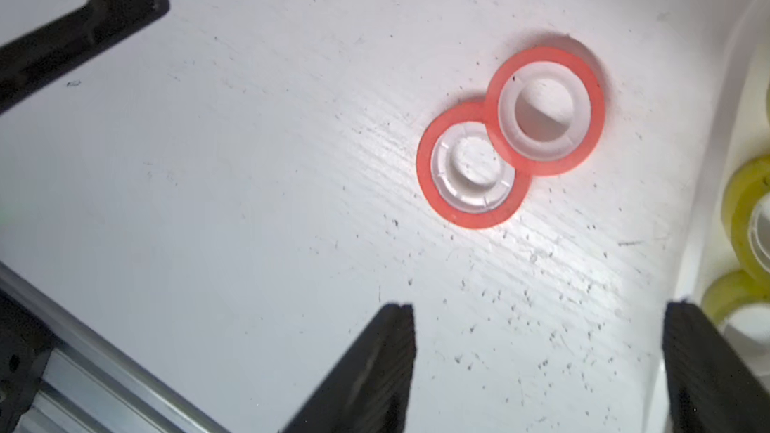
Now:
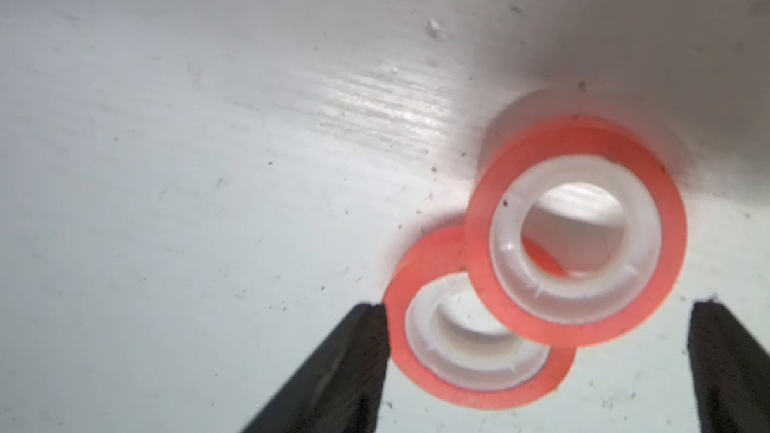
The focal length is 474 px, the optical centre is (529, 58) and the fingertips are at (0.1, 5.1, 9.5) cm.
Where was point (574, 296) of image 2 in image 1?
[536, 147]
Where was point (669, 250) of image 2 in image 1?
[593, 129]
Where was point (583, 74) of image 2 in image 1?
[570, 29]
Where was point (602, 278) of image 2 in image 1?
[553, 141]
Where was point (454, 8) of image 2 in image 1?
out of view
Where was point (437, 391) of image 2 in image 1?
[435, 205]
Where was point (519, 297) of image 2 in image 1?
[507, 137]
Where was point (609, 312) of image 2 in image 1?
[554, 158]
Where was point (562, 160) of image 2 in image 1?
[545, 65]
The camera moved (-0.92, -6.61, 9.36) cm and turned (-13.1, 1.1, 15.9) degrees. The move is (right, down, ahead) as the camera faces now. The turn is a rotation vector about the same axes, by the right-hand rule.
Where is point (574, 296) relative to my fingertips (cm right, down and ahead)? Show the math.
Same point in image 1: (536, 147)
Lens distortion: small
Without the rotation = (536, 147) rotated by (13.1, -1.1, -15.9) degrees = (536, 35)
Shift in y = 35 - 296 = -261 px
Pixels from centre = 35 - 58 = -23 px
Depth = (focal length × move down - pixels from centre × move ahead) / shift = (474 × (-6.61) - (-23) × 9.36) / (-261) = (-3133.14 - (-215.28)) / (-261) = -2917.86 / (-261) = 11.2 cm
Right of the camera ≈ 1.0 cm
Down from the camera ≈ 5.3 cm
From the fingertips = (right, down, depth) - fingertips = (1.0, 5.3, 11.2) - (0.1, 5.1, 9.5) = (0.9, 0.2, 1.7) cm
Between the fingers? maybe
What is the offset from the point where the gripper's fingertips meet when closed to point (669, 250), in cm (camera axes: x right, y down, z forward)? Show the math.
Same point in image 1: (593, 129)
Lens distortion: small
Without the rotation = (593, 129) rotated by (13.1, -1.1, -15.9) degrees = (586, 2)
Shift in y = 2 - 250 = -248 px
Pixels from centre = 2 - 58 = -56 px
Depth = (focal length × move down - pixels from centre × move ahead) / shift = (474 × (-6.61) - (-56) × 9.36) / (-248) = (-3133.14 - (-524.16)) / (-248) = -2608.98 / (-248) = 10.5 cm
Right of the camera ≈ 3.1 cm
Down from the camera ≈ 4.0 cm
From the fingertips = (right, down, depth) - fingertips = (3.1, 4.0, 10.5) - (0.1, 5.1, 9.5) = (3.0, -1.1, 1.0) cm
Between the fingers? maybe
